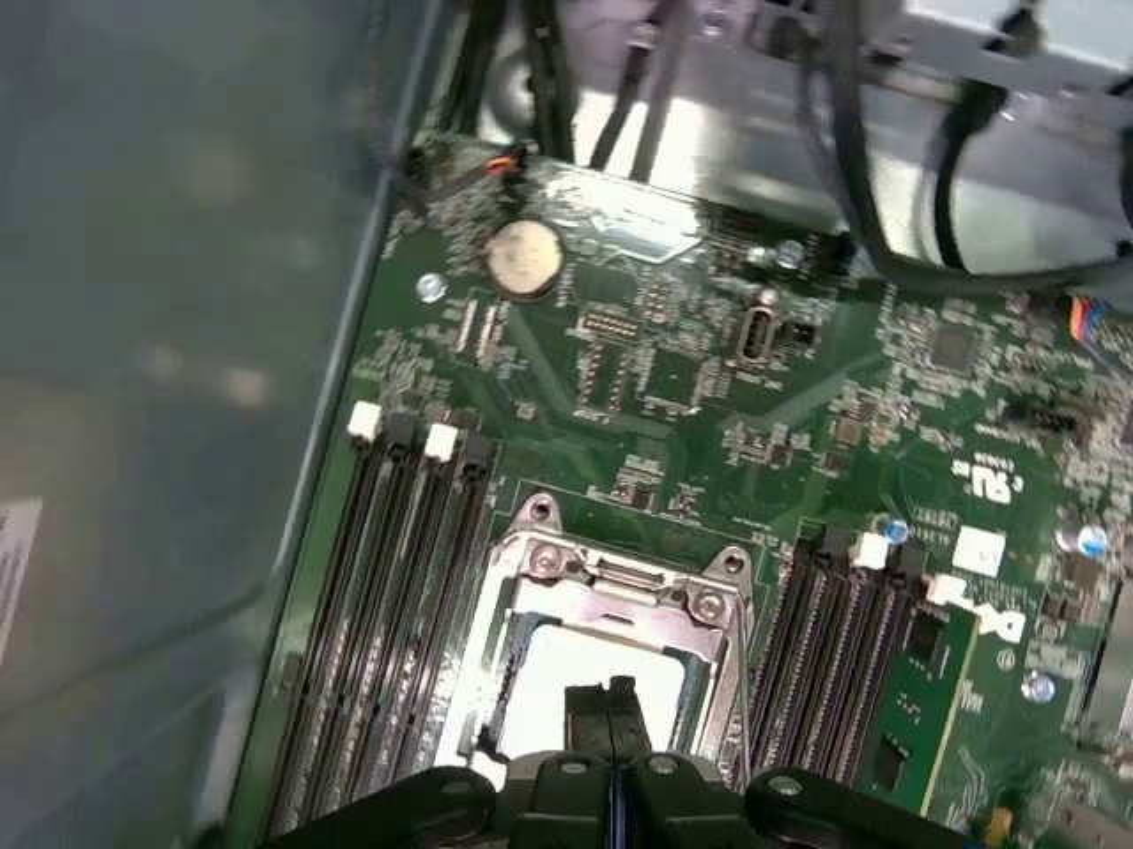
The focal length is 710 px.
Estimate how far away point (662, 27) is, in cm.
21.0
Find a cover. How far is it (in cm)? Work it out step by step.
Location: (622, 598)
Opposite edges: (467, 636), (749, 639)
Apparent size = √((749 - 467)² + (639 - 636)²) = 282 px
Real size ≈ 7.8 cm
Distance = focal length × real size / apparent size = 710 × 7.8 / 282 = 19.6 cm
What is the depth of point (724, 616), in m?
0.191
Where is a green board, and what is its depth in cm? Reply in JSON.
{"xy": [673, 390], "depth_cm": 19.7}
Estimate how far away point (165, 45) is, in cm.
9.4
